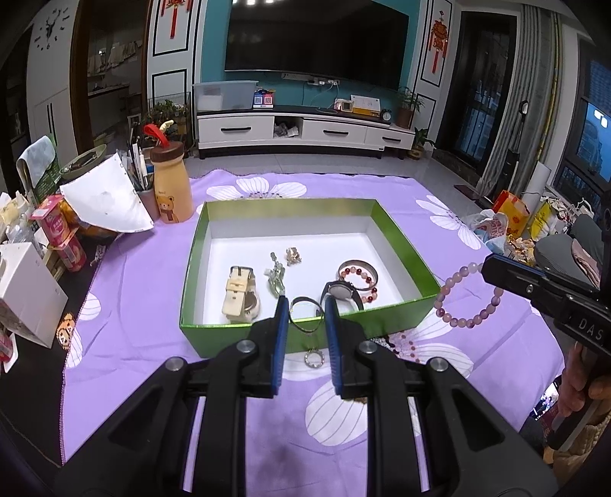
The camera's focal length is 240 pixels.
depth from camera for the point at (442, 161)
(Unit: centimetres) 250.4
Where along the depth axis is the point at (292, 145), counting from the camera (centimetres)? 185.2
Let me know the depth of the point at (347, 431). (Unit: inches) 6.9
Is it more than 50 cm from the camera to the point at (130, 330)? No.
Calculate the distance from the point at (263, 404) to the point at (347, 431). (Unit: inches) 3.5
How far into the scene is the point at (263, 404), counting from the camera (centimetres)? 19.1
